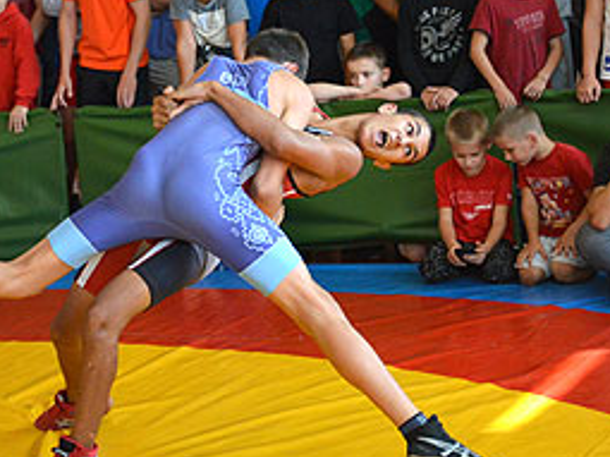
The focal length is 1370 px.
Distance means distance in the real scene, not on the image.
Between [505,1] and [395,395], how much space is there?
126 inches

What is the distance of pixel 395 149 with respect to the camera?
424cm

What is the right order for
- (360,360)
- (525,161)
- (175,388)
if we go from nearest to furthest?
(360,360)
(175,388)
(525,161)

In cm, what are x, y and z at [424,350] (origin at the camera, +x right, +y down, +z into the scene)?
(47, 48, 555)

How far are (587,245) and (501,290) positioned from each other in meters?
0.47

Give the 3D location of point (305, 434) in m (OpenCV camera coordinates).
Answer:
(0.00, 0.68, 4.58)

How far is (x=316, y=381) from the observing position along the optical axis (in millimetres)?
5187

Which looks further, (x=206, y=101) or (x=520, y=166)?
(x=520, y=166)

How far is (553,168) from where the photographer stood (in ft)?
21.5

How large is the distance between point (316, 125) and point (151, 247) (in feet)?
2.23

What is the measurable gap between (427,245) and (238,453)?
296 cm

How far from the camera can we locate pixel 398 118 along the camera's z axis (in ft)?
14.1

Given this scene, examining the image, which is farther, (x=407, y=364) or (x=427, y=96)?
(x=427, y=96)

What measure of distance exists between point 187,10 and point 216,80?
291 centimetres

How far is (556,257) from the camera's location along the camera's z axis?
652 cm

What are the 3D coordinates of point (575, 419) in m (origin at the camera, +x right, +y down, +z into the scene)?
(0.88, 0.63, 4.63)

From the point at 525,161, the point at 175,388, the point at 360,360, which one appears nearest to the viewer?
the point at 360,360

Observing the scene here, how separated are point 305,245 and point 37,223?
156 centimetres

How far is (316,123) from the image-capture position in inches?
177

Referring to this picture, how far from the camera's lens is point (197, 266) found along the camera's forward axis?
4.31 metres

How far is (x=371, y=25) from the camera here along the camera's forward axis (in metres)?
7.46

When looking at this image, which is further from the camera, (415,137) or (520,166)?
(520,166)

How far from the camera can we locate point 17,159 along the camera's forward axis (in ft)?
25.3
